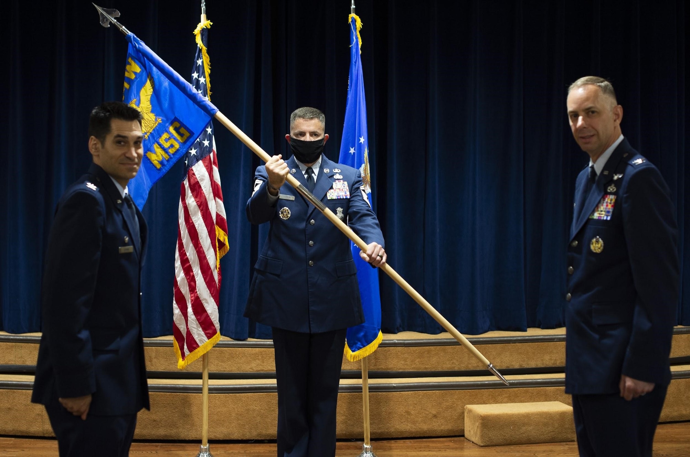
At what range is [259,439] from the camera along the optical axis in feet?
11.4

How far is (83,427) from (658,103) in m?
4.43

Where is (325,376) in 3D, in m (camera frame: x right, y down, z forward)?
(-0.08, 0.62, 2.62)

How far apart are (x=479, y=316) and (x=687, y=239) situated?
1729mm

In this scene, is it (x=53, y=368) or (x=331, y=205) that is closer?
(x=53, y=368)

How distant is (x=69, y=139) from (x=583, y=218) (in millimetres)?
3491

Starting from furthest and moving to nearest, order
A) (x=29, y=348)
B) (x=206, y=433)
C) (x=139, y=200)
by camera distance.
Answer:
1. (x=29, y=348)
2. (x=206, y=433)
3. (x=139, y=200)

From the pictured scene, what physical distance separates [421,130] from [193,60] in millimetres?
1630

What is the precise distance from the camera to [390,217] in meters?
4.28

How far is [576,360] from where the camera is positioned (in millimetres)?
1861

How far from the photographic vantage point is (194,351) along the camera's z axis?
3.26 metres

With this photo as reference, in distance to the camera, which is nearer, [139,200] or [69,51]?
[139,200]

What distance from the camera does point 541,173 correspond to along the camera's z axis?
4.57 metres

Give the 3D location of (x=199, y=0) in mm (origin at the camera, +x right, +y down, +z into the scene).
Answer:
(-970, -1520, 4184)

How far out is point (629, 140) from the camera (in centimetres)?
455

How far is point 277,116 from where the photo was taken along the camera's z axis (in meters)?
4.30

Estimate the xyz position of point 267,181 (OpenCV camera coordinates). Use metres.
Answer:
(-0.32, -0.19, 2.56)

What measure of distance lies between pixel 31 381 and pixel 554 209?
11.7 feet

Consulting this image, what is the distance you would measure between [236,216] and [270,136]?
0.57 metres

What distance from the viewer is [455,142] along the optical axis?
4.46 metres

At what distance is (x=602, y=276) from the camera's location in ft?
5.94

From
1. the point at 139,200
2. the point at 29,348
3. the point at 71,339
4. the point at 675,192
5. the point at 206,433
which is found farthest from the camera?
the point at 675,192

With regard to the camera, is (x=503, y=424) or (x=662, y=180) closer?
(x=662, y=180)
